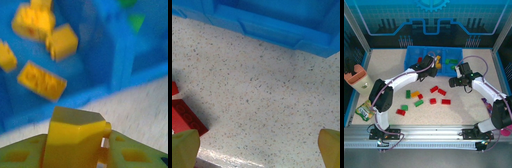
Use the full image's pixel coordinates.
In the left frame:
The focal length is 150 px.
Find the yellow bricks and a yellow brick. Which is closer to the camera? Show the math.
Yellow bricks: at (41, 80), depth ~ 21.5 cm
Yellow brick: at (72, 140), depth ~ 6.9 cm
Compare the depths: 6.9 < 21.5
Closer: yellow brick
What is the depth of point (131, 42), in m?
0.139
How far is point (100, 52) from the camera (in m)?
0.174
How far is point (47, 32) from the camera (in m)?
0.222
